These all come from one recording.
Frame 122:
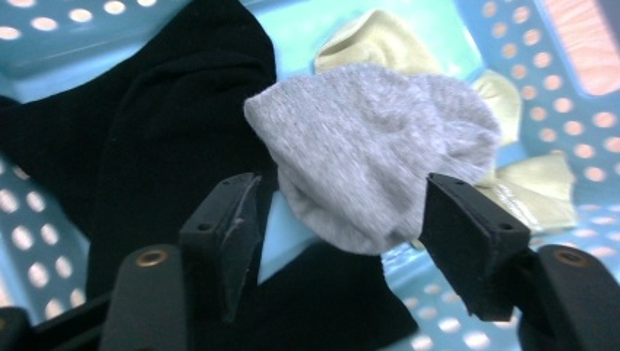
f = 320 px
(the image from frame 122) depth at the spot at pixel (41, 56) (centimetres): 15.3
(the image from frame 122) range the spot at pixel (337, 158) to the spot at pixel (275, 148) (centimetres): 2.8
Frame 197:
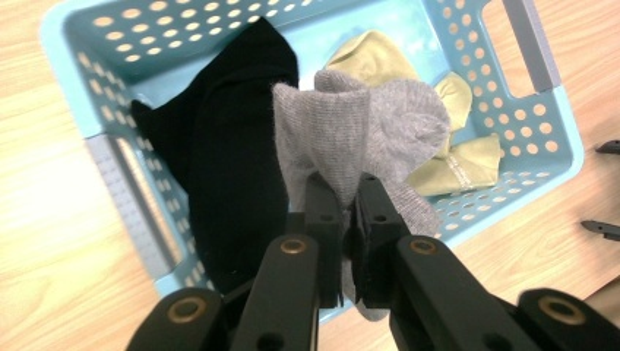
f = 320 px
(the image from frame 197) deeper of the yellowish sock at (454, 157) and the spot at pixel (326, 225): yellowish sock at (454, 157)
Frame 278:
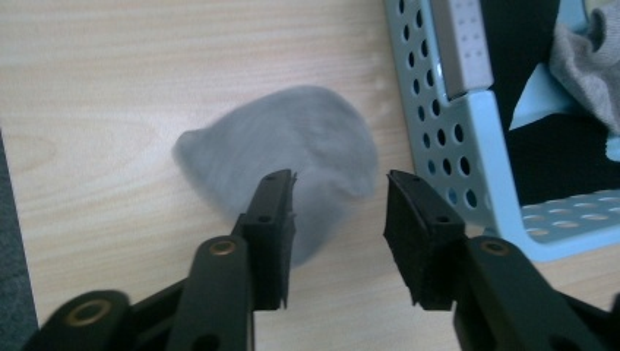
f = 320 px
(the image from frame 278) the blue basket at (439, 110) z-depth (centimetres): 15.7
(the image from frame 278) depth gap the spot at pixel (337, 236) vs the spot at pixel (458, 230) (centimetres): 11.4
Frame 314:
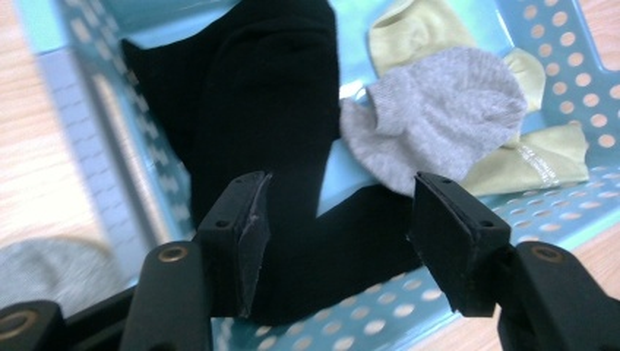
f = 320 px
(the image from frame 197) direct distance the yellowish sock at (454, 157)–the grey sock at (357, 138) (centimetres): 21.2
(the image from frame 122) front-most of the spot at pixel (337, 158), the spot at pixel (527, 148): spot at pixel (337, 158)
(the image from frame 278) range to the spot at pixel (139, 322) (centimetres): 6.2
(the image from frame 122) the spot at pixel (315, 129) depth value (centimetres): 14.5
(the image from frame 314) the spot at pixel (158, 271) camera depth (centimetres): 6.1
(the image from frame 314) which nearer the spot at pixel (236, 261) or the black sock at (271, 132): spot at pixel (236, 261)
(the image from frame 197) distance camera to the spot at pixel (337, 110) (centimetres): 8.9
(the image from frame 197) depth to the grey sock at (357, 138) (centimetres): 9.3
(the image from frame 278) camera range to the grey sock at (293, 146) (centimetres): 17.8
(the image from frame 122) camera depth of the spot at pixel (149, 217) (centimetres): 14.8
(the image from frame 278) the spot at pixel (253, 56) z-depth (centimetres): 17.9
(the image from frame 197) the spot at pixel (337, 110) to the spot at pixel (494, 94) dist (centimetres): 24.0
